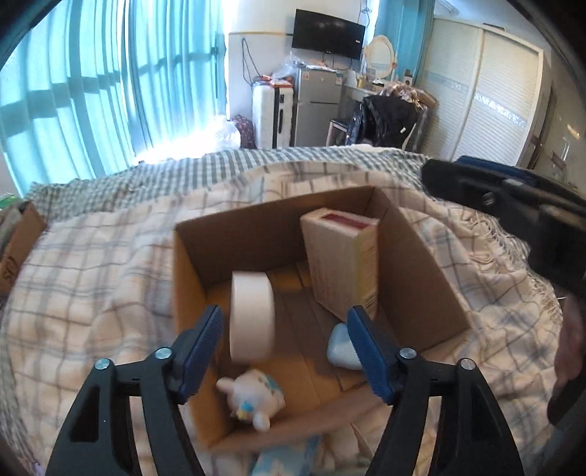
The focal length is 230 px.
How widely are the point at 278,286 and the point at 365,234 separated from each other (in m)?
0.136

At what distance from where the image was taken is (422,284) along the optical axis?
0.618 ft

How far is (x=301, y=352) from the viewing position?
0.730 feet

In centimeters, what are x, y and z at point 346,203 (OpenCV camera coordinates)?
(6.7, -5.1, 23.6)

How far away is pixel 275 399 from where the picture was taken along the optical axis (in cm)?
15.5

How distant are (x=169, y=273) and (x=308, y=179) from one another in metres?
0.266

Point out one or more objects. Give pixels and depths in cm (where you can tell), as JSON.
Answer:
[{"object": "light blue packet", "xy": [282, 458]}, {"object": "beige tape roll", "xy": [251, 315], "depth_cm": 16.2}, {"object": "small white case", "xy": [341, 348], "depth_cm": 20.2}, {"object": "open cardboard box", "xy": [190, 256], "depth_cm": 21.4}, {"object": "white plush toy", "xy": [253, 397], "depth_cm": 14.8}]

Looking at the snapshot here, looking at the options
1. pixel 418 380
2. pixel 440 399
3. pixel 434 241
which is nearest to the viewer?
pixel 418 380

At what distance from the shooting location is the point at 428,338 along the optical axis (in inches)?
7.20

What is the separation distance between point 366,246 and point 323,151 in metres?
0.388

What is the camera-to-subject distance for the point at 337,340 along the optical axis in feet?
0.688

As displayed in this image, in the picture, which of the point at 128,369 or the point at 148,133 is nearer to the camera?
the point at 128,369

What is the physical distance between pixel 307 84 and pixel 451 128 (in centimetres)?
168.0

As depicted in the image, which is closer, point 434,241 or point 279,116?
point 434,241

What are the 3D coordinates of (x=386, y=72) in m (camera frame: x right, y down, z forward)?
(1.092, -1.903, 1.650)

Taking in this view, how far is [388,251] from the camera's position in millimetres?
234

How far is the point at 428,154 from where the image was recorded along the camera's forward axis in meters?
2.129

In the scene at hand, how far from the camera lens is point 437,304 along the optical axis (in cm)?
17.0
